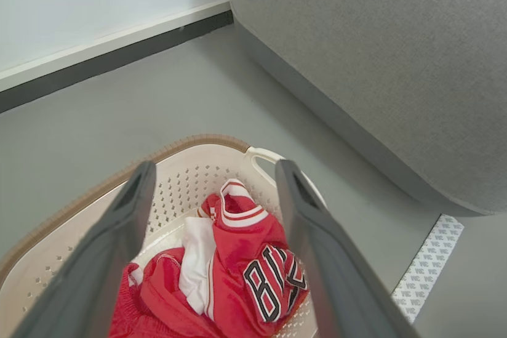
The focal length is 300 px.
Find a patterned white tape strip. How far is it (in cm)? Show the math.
Location: (428, 266)
Edge pixels: (413, 259), (440, 274)
Span in the image = sqrt((440 - 413)^2 + (274 - 259)^2) = 31 px
Real span ≈ 4.5 cm
Depth = focal length * real span / span in the image = 300 * 4.5 / 31 = 43.5 cm
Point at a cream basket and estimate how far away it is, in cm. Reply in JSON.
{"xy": [200, 164], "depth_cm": 36.8}
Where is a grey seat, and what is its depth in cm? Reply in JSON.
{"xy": [434, 50], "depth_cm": 33.1}
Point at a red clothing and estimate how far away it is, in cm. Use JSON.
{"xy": [248, 271], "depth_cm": 32.4}
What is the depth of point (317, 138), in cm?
55.1
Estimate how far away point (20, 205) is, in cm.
41.4
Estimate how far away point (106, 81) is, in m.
0.569
